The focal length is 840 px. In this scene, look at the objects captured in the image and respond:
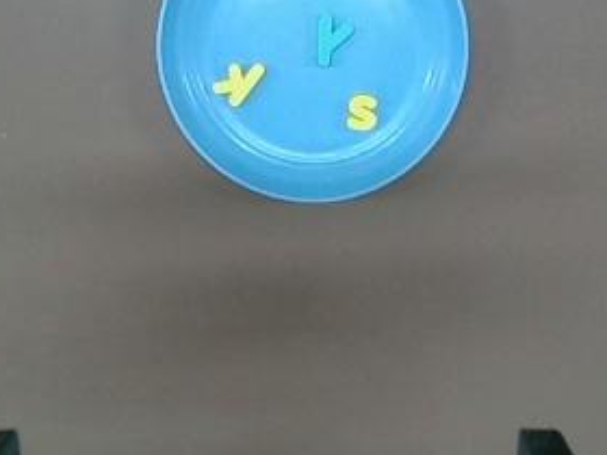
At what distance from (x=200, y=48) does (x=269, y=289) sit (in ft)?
0.572

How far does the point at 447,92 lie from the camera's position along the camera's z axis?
53.5 centimetres

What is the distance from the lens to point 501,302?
1.965ft

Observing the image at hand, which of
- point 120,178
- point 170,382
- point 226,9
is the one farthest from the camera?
point 170,382

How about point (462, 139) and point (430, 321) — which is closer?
point (462, 139)

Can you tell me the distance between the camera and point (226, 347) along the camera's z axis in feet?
2.004

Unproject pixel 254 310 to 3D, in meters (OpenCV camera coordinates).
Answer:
(-0.034, 0.057, 0.603)

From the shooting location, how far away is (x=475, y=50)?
0.549m

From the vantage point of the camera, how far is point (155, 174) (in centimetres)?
57.6

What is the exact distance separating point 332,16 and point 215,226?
16.5cm

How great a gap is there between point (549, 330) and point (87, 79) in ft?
1.199

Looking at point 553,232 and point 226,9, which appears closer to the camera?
point 226,9

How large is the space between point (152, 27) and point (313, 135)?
0.128 m

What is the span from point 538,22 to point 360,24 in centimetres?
11.9

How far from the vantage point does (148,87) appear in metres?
0.559

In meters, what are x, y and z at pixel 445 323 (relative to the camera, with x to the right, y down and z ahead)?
(0.101, 0.067, 0.604)

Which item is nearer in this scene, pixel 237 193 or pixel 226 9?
pixel 226 9

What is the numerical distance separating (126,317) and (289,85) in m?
0.202

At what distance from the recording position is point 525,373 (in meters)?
0.614

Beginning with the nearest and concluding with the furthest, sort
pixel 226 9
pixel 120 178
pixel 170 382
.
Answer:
pixel 226 9
pixel 120 178
pixel 170 382

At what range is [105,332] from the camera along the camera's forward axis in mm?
609

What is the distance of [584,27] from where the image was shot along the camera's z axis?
0.543 m

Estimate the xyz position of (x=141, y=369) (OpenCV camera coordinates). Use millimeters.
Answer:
(-115, 100, 616)
